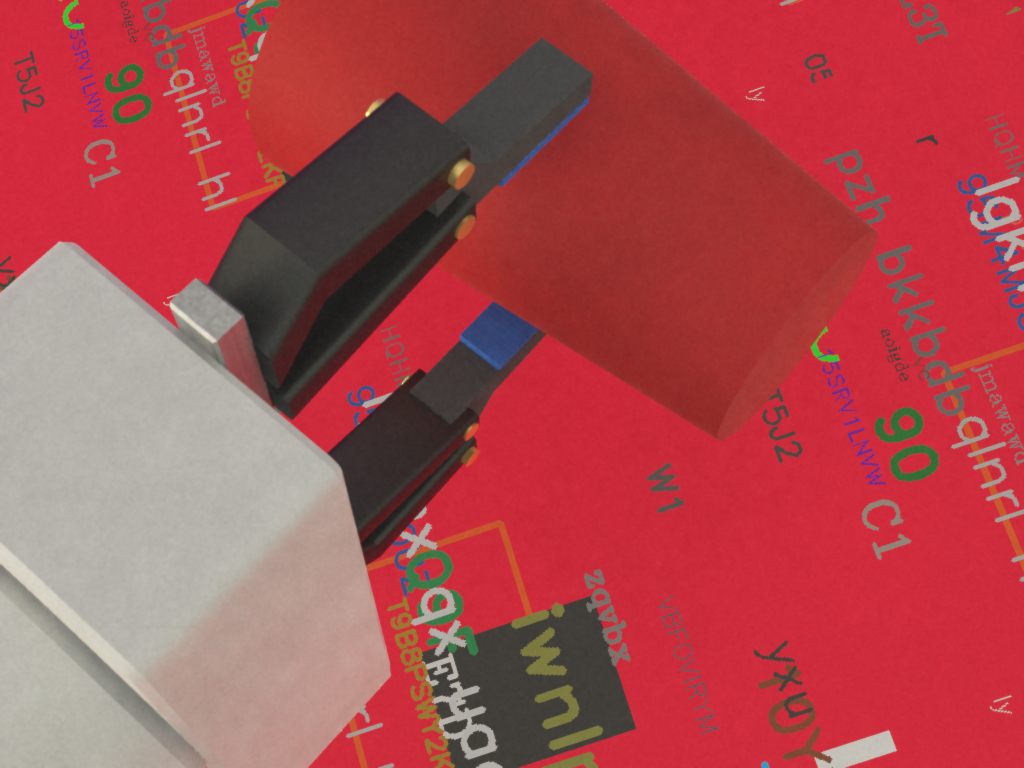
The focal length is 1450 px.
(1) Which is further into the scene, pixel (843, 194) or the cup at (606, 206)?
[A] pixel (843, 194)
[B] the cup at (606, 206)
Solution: A
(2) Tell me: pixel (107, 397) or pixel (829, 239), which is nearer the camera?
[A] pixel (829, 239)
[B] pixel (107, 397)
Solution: B
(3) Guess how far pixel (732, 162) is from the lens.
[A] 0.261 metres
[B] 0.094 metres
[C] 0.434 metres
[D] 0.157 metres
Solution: A
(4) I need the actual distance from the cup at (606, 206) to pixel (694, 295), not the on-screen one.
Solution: 0.022 metres
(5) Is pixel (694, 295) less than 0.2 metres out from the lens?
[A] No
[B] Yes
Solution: A
